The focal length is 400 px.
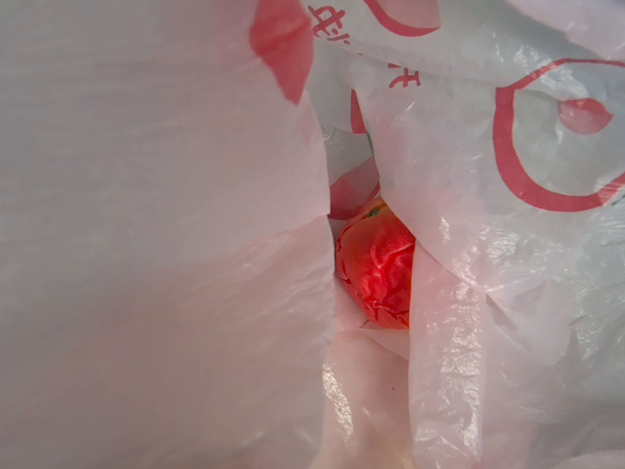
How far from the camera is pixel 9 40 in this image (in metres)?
0.179

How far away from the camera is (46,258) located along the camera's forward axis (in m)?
0.160

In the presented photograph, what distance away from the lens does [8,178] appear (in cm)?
16.4

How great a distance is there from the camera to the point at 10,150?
16.8 cm

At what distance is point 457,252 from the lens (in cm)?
16.8
